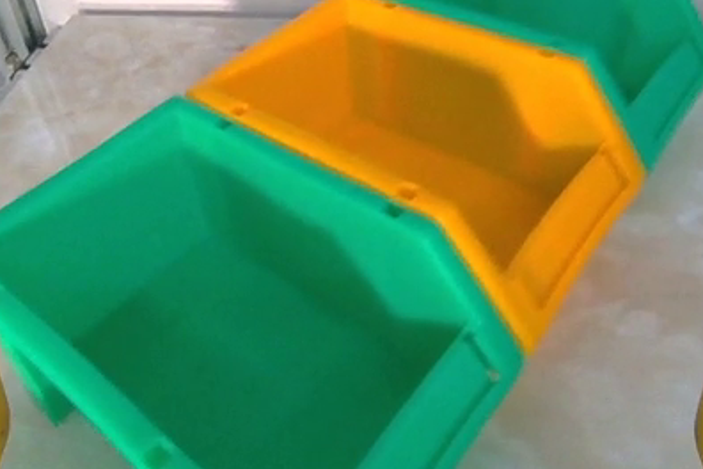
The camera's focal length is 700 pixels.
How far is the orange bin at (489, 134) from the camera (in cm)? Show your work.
Real span: about 18.1 cm
Edges: (302, 16), (598, 239)
Span in the image = sqrt((598 - 302)^2 + (239 - 16)^2) = 371 px
Depth = focal length * real span / span in the image = 700 * 18.1 / 371 = 34.2 cm
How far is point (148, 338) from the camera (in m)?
0.307
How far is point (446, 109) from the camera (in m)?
0.376
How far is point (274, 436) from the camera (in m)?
0.269
